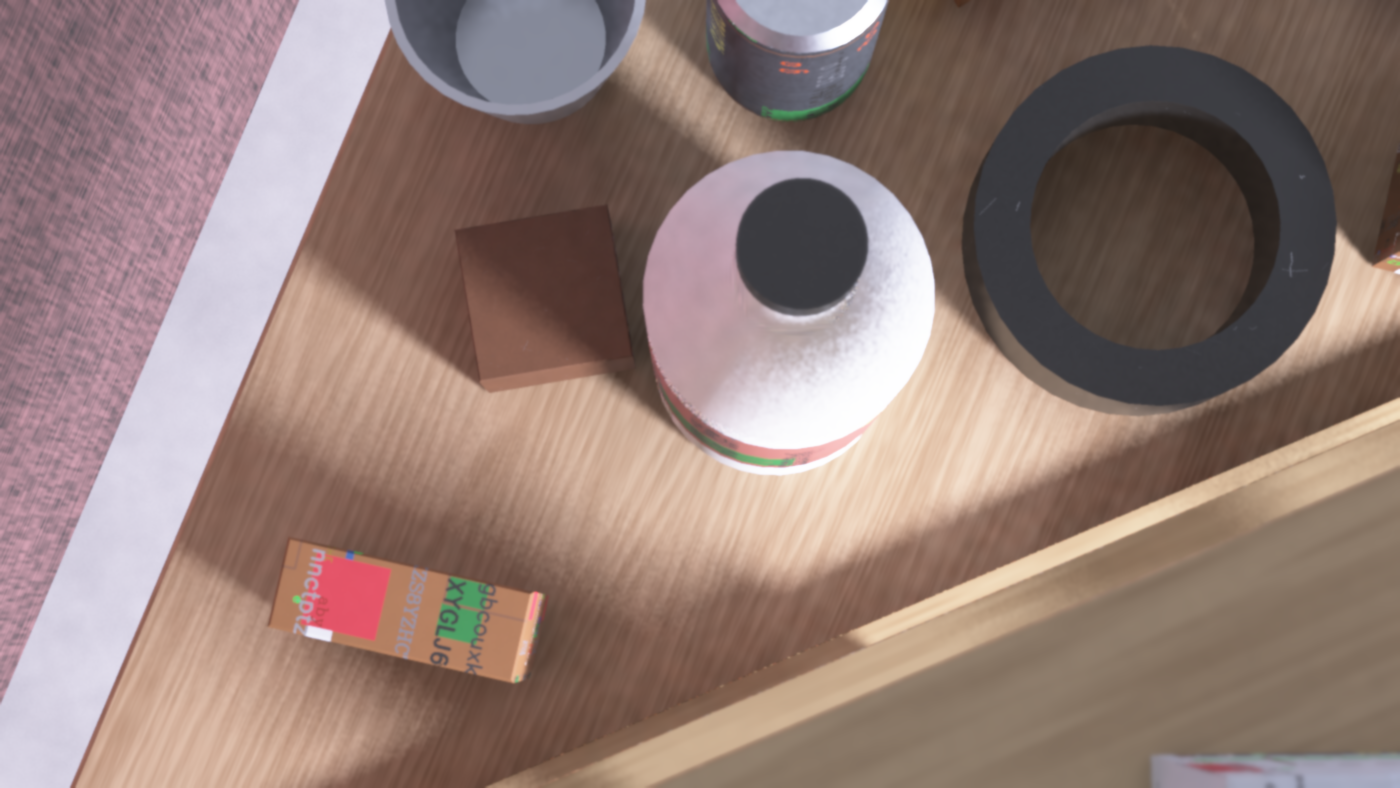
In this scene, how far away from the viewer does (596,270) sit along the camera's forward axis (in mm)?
1000

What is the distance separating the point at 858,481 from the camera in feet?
3.422

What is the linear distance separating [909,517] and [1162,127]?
0.148m

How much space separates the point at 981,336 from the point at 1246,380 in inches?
3.60

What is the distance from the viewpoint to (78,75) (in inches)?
60.68

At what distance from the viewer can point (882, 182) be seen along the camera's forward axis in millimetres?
1050

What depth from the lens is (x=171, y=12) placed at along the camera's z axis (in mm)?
1674

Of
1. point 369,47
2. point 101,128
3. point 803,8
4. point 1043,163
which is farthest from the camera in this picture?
point 369,47

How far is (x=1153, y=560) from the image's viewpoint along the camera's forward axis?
760 millimetres

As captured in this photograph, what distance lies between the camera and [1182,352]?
0.998 metres

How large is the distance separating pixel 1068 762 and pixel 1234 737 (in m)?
0.025

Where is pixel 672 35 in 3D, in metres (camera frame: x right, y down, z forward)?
(-0.009, -0.114, 1.053)

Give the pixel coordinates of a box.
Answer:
[407,611]

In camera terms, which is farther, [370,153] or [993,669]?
[370,153]

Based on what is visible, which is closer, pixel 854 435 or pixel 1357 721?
pixel 1357 721

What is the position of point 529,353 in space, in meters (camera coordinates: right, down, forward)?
(-0.052, -0.012, 0.999)

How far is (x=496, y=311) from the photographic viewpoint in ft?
3.279

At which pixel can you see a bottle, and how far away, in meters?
(785, 309), 0.749 meters

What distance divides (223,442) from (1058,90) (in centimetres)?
28.4
